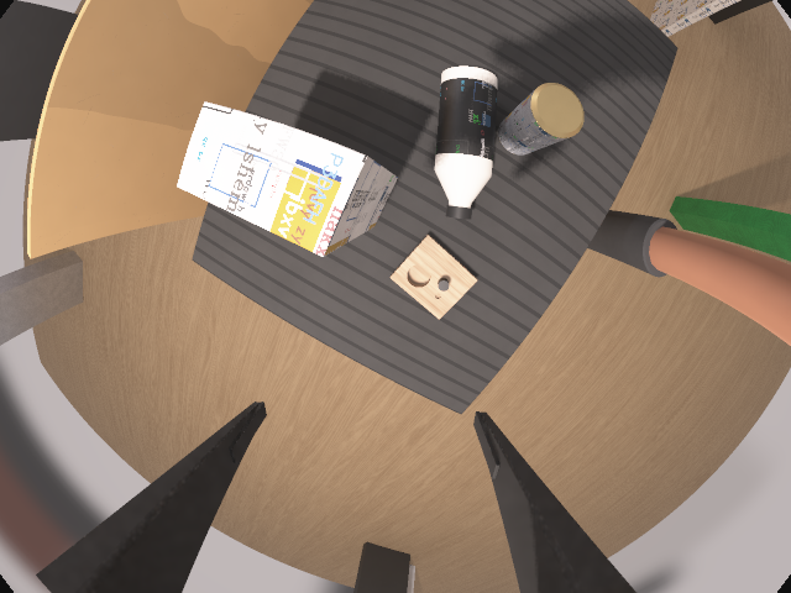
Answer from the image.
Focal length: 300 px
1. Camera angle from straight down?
20 degrees
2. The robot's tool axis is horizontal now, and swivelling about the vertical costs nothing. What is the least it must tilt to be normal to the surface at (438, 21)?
90 degrees
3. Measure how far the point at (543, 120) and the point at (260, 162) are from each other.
22 cm
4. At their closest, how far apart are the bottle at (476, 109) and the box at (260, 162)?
4 cm
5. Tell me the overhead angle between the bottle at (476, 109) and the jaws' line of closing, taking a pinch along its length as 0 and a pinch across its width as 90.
87 degrees
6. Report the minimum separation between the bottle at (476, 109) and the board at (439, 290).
4 cm
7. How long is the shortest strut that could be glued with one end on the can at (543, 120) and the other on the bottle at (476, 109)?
1 cm
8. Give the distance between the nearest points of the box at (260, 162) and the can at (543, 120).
14 cm
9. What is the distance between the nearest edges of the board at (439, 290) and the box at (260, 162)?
6 cm
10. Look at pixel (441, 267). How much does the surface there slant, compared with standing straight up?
90 degrees
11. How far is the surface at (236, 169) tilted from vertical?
90 degrees
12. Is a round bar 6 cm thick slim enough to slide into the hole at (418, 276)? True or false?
false
